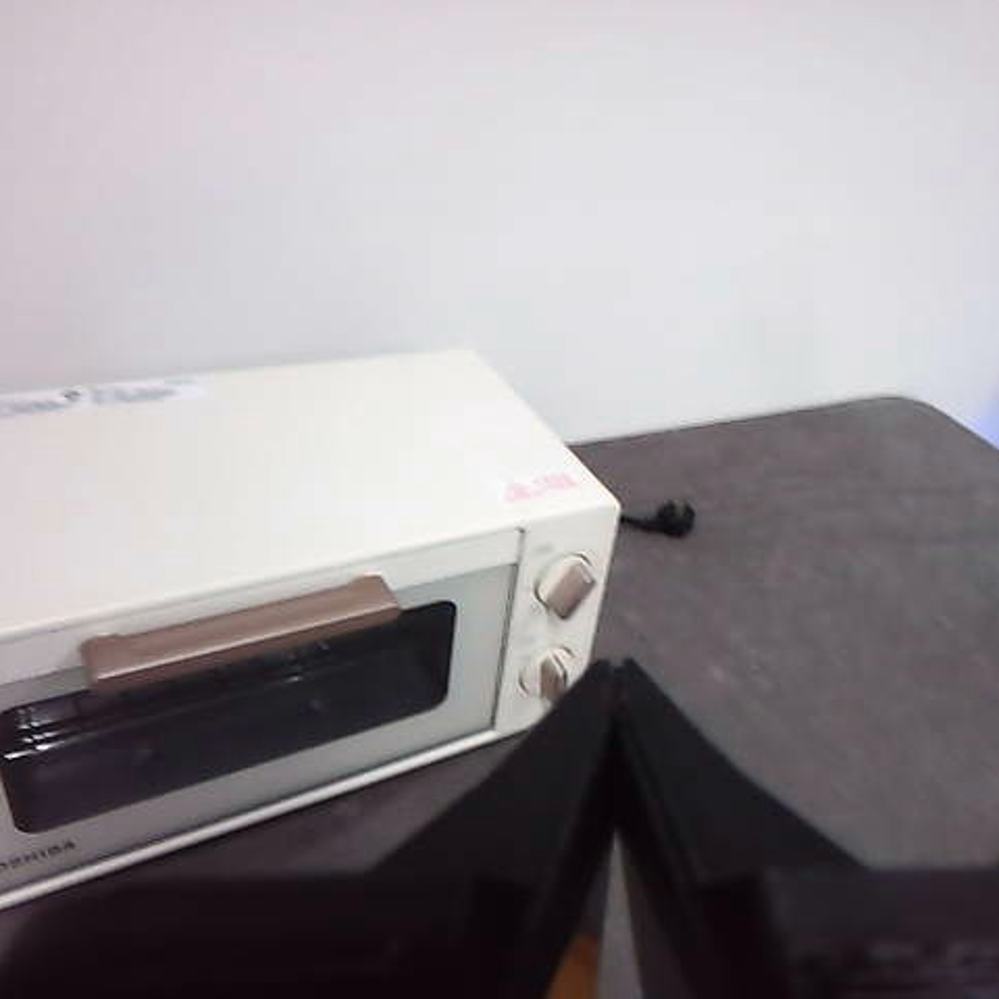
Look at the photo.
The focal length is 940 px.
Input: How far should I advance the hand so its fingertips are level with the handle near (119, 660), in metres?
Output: approximately 0.248 m
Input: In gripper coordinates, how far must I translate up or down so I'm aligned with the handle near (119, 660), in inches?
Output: down: 5.2 in
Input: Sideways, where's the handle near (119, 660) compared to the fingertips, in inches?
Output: left: 8.3 in
